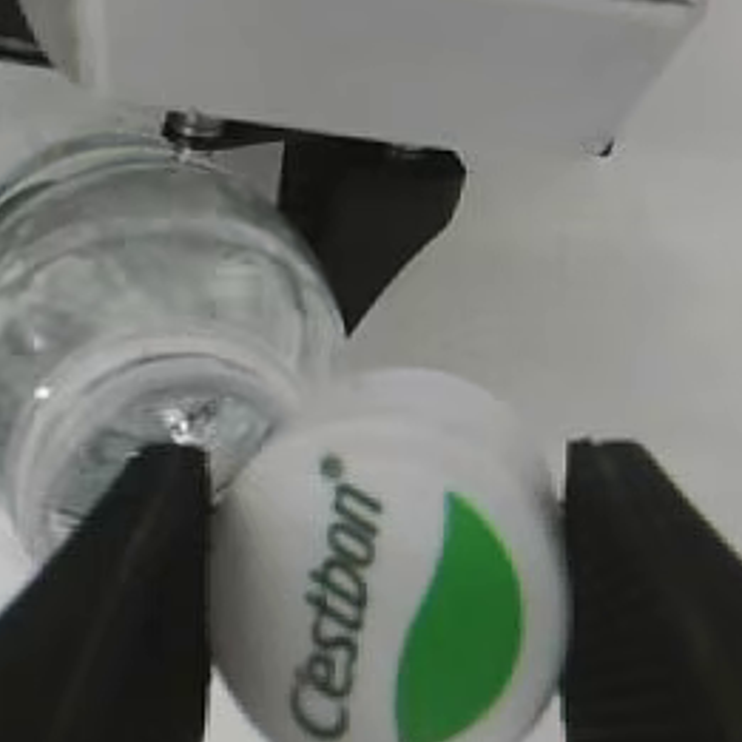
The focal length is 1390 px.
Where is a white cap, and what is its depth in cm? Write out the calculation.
Pixel: (393, 615)
Edge pixels: (211, 582), (564, 582)
Apparent size = 564 - 211 = 353 px
True size ~ 2.8 cm
Depth = focal length * true size / apparent size = 1390 * 2.8 / 353 = 11.0 cm
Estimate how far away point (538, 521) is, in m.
0.11
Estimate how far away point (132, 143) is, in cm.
21.0
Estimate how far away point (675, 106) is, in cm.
31.5
